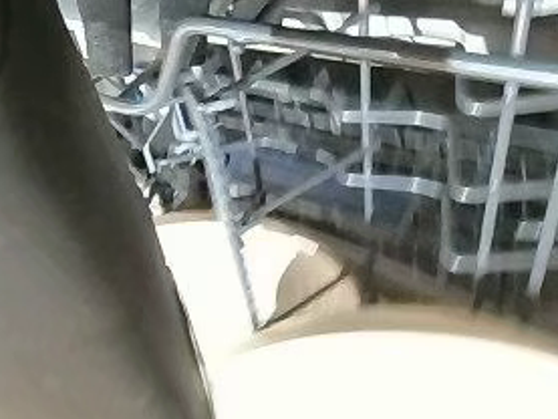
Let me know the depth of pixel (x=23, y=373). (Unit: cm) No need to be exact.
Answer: 7
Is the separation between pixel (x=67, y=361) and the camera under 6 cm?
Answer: No
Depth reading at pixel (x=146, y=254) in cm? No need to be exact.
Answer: 8
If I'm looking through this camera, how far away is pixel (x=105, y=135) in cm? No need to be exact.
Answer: 7
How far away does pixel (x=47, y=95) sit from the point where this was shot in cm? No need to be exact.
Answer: 6
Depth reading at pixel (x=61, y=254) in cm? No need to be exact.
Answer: 7
